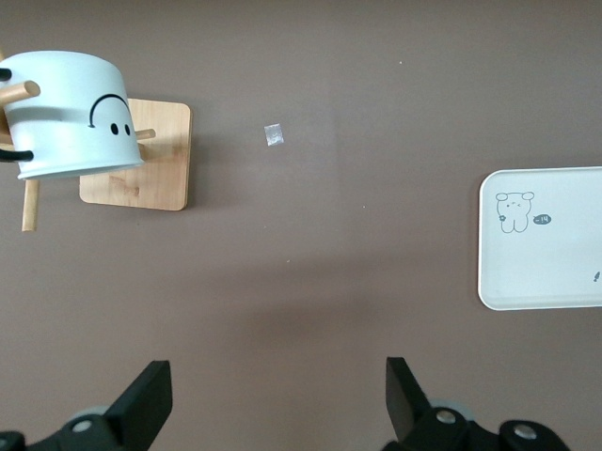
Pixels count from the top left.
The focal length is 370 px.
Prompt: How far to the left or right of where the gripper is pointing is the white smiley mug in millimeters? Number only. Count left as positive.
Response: +165

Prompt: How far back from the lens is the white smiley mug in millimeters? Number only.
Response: 269

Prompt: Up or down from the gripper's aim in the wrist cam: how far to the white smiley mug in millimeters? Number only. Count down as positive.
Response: -139

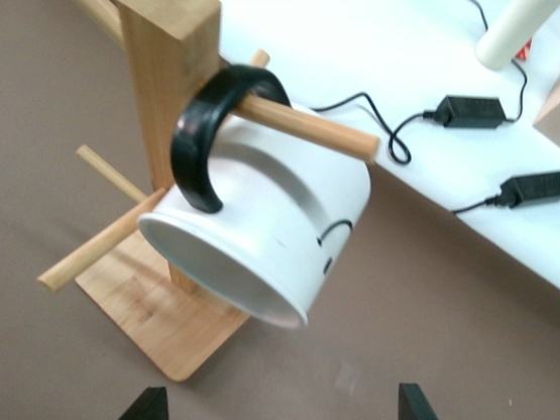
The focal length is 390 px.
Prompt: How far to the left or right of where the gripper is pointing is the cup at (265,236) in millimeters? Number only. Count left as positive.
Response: +7

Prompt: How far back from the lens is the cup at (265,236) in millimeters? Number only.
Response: 156

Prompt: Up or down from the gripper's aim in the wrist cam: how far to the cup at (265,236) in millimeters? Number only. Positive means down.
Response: -67

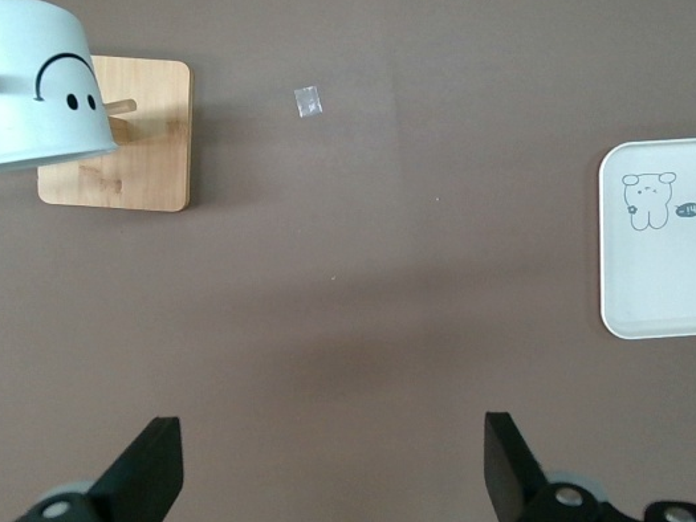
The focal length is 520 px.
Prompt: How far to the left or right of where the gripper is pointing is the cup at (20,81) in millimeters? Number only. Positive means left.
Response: +178

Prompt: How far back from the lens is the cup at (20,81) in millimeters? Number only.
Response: 275

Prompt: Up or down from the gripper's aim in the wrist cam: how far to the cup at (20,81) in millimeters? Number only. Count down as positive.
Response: -134

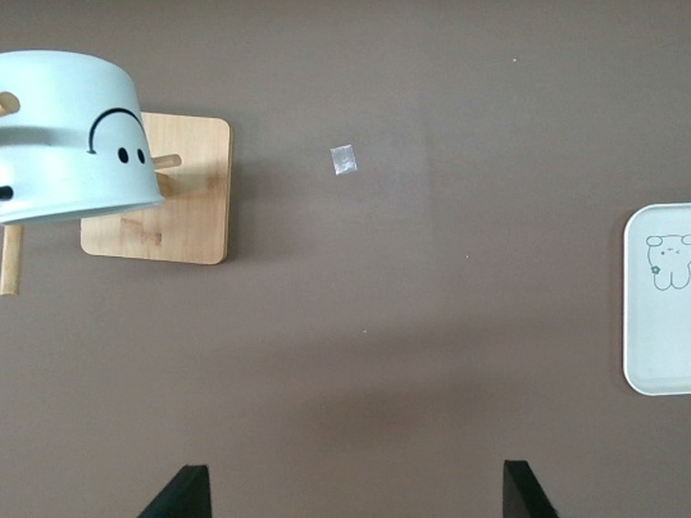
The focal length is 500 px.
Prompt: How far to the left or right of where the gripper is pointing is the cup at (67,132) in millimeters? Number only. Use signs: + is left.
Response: +169

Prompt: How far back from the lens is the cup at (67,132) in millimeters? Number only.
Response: 273

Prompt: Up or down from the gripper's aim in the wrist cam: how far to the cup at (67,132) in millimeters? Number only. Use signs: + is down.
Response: -137

